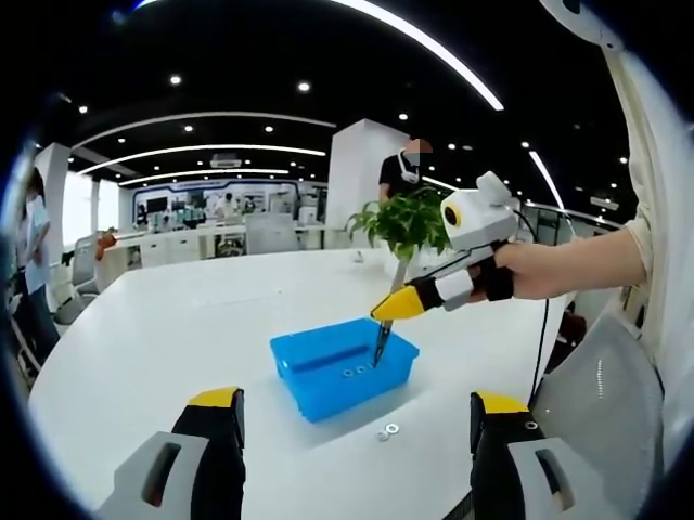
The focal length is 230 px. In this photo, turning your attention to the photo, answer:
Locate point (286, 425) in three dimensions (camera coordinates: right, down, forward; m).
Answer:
(-0.080, 0.158, 0.208)

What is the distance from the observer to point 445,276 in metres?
0.19

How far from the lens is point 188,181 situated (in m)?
3.91

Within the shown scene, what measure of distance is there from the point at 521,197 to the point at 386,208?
543.7 cm

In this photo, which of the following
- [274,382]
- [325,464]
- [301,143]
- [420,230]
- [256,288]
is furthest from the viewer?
[301,143]

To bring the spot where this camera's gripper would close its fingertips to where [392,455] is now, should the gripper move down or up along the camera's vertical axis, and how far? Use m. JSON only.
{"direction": "down", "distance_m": 0.116}

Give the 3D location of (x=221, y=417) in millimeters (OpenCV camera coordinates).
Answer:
(-57, 56, 70)

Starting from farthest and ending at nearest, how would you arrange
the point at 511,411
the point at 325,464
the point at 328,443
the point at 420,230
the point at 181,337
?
the point at 420,230 > the point at 181,337 > the point at 328,443 > the point at 325,464 > the point at 511,411

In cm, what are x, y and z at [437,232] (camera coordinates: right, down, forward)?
(26.1, -16.5, 72.0)

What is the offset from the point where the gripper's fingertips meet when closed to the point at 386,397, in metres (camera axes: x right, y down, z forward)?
(0.032, 0.089, 0.151)

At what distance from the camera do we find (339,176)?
3341 millimetres

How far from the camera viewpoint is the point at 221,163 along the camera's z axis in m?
4.03

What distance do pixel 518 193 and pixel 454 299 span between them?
5.88 metres

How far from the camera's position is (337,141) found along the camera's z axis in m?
3.34

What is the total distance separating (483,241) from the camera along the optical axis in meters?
0.20

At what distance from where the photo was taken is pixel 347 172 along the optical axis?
10.375ft

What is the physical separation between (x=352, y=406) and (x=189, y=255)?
2614 millimetres

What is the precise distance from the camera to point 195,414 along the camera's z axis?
65 mm

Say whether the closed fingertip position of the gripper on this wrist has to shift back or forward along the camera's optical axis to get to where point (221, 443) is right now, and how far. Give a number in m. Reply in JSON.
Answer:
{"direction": "back", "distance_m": 0.060}

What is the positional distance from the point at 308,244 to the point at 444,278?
13.325 ft

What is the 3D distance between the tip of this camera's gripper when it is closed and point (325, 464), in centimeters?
13.1

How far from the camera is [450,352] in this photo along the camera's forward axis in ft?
1.22

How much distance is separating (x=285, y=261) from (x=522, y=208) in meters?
5.99

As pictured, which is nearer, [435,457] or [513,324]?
[435,457]

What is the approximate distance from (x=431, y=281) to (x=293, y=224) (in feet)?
6.24

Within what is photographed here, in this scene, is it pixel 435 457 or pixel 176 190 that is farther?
pixel 176 190

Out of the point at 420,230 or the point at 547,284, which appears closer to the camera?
the point at 547,284
